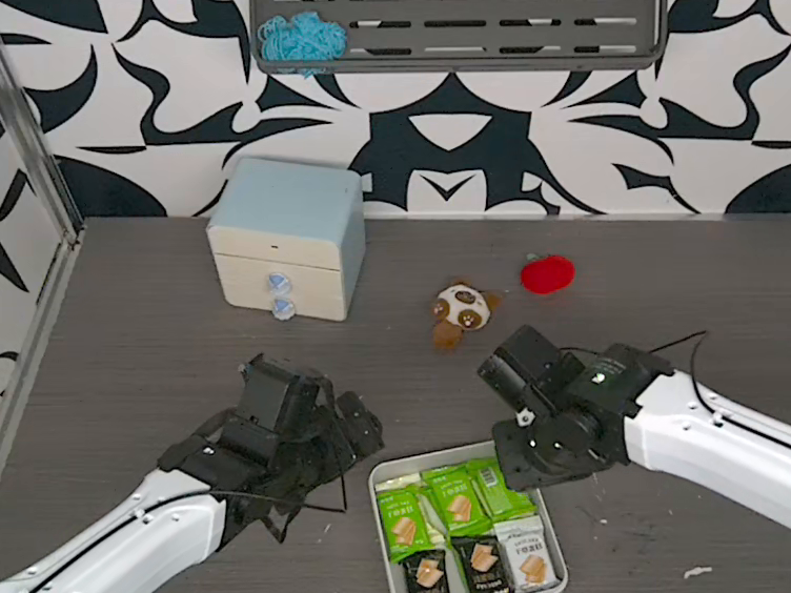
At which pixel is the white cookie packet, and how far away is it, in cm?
(523, 544), 87.2 cm
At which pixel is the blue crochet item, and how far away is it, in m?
(310, 43), 0.920 m
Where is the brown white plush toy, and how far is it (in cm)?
(460, 306), 108.1 cm
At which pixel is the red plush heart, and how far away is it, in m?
(545, 275), 1.141 m
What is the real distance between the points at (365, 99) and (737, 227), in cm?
61.0
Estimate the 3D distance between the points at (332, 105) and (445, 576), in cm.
64.7
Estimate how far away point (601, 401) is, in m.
0.591
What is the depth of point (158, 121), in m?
1.128
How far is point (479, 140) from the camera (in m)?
1.159
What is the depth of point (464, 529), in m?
0.889
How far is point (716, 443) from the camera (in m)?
0.542
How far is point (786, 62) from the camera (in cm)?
106.7
